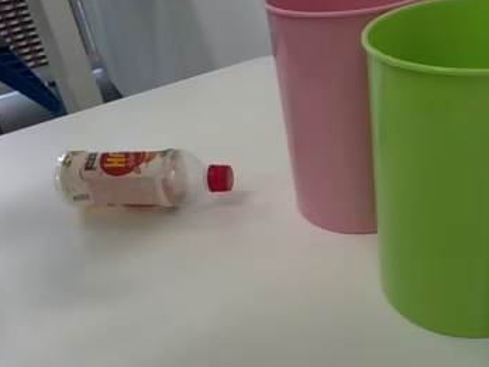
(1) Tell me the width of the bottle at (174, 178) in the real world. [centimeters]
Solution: roughly 5.7 centimetres
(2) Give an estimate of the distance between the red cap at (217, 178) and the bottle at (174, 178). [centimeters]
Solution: roughly 4.6 centimetres
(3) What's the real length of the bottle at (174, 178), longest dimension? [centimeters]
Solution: roughly 20.2 centimetres
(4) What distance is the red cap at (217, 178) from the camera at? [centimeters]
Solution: roughly 59.5 centimetres
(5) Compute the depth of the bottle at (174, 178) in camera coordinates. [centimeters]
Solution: roughly 58.7 centimetres
